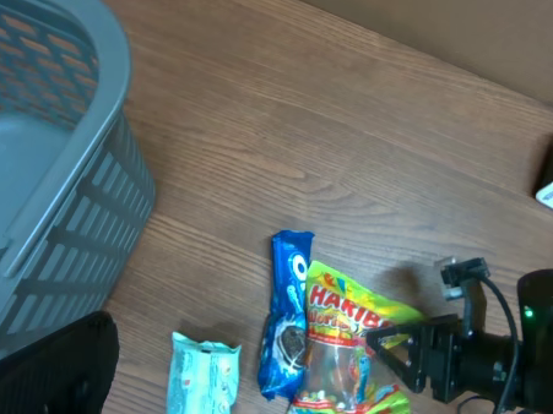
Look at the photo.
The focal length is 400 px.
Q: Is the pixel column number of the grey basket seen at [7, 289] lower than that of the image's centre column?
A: yes
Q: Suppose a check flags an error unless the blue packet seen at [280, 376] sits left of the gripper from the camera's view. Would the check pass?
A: yes
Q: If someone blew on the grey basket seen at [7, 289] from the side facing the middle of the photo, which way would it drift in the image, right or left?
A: left
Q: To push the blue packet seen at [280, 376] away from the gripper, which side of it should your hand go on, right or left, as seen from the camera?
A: right
